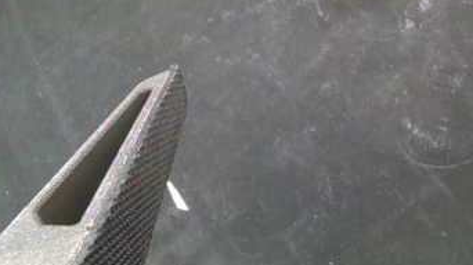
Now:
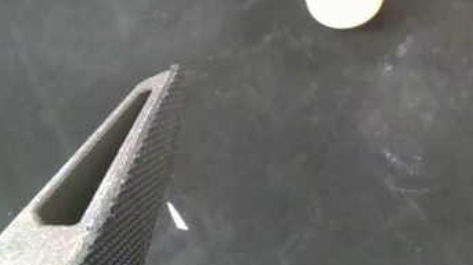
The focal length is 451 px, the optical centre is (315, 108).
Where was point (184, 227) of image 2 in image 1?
[185, 207]
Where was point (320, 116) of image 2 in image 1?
[331, 82]
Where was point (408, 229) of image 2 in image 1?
[432, 210]
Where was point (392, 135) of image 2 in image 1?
[413, 103]
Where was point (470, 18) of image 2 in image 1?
out of view
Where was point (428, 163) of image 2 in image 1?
[455, 134]
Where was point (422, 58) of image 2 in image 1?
[449, 12]
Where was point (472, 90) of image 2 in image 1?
out of view
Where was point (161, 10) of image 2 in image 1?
out of view
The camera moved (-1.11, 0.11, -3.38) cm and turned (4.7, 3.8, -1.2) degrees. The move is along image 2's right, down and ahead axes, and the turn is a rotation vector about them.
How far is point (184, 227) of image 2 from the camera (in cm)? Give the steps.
Same point in image 1: (185, 207)
Lens distortion: small
Corrected for the turn = (185, 207) rotated by (-4.7, -3.8, 1.2) degrees = (146, 246)
Shift in x = 146 - 184 = -38 px
Pixels from centre = 146 - 315 = -169 px
Depth = (focal length · move right - pixels from centre · move ahead) / shift = (451 · (-1.11) - (-169) · (-3.38)) / (-38) = (-500.61 - 571.22) / (-38) = -1071.83 / (-38) = 28.2 cm
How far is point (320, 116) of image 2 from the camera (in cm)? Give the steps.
Same point in image 1: (331, 82)
Lens distortion: small
Corrected for the turn = (331, 82) rotated by (-4.7, -3.8, 1.2) degrees = (301, 119)
Shift in x = 301 - 320 = -19 px
Pixels from centre = 301 - 315 = -14 px
Depth = (focal length · move right - pixels from centre · move ahead) / shift = (451 · (-1.11) - (-14) · (-3.38)) / (-19) = (-500.61 - 47.32) / (-19) = -547.93 / (-19) = 28.8 cm
